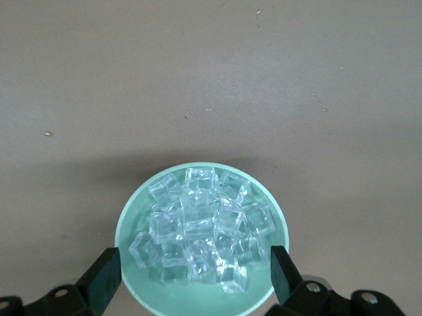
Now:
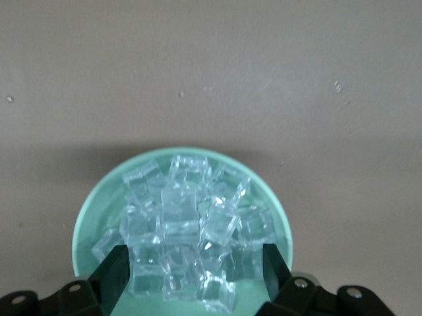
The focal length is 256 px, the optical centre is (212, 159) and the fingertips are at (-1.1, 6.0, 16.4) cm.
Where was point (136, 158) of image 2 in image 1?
[157, 174]
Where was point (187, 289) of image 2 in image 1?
[208, 274]
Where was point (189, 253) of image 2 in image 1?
[207, 245]
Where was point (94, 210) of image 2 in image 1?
[128, 219]
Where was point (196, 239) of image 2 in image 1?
[211, 233]
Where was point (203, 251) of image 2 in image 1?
[217, 242]
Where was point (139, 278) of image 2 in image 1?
[167, 269]
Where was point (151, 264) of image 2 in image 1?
[176, 257]
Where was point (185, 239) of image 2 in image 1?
[202, 234]
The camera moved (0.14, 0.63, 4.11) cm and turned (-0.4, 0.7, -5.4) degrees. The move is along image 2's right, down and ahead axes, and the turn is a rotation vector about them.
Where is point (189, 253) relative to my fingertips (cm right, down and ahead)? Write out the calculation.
Same point in image 1: (207, 245)
Lens distortion: small
With the camera's turn undone = (207, 245) rotated by (0.4, -0.7, 5.4) degrees = (196, 242)
Parallax in y = 242 − 253 = -11 px
Pixels from centre = 242 − 159 = 83 px
Depth = (focal length × move down − pixels from centre × move ahead) ÷ parallax = (256 × 0.63 − 83 × 4.11) ÷ (-11) = (161.28 − 341.13) ÷ (-11) = -179.85 ÷ (-11) = 16.3 cm
Right of the camera = (x − centre x) × depth ÷ focal length = (189 − 212) × 16.3 ÷ 256 = -1.5 cm
Down from the camera = (y − centre y) × depth ÷ focal length = (253 − 159) × 16.3 ÷ 256 = 6.0 cm
From the fingertips = (right, down, depth) − fingertips = (-1.5, 6.0, 16.3) − (-1.1, 6.0, 16.4) = (-0.4, 0.0, -0.1) cm
Between the fingers? yes
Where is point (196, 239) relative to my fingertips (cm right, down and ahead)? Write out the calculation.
Same point in image 1: (211, 233)
Lens distortion: small
With the camera's turn undone = (211, 233) rotated by (0.4, -0.7, 5.4) degrees = (201, 231)
Parallax in y = 231 − 239 = -8 px, too small to triangulate
Depth by eye ≈ 17.1 cm
Right of the camera = (x − centre x) × depth ÷ focal length = (196 − 212) × 17.1 ÷ 256 = -1.1 cm
Down from the camera = (y − centre y) × depth ÷ focal length = (239 − 159) × 17.1 ÷ 256 = 5.3 cm
From the fingertips = (right, down, depth) − fingertips = (-1.1, 5.3, 17.1) − (-1.1, 6.0, 16.4) = (0.0, -0.7, 0.7) cm
Between the fingers? maybe
